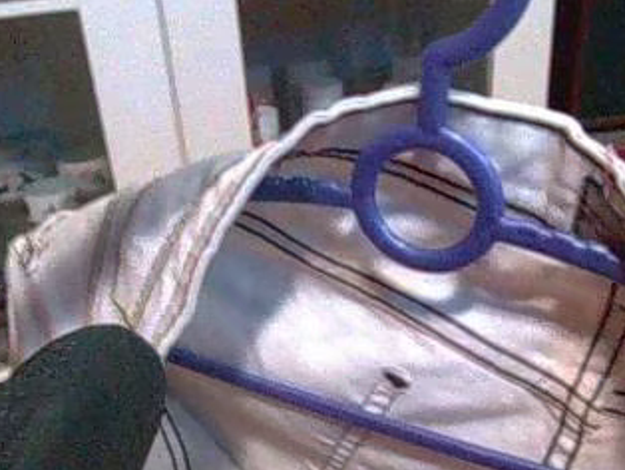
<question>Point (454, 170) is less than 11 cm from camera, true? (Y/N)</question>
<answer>N</answer>
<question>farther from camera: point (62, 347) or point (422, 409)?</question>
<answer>point (422, 409)</answer>
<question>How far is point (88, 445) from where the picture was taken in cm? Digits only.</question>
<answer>7.8</answer>
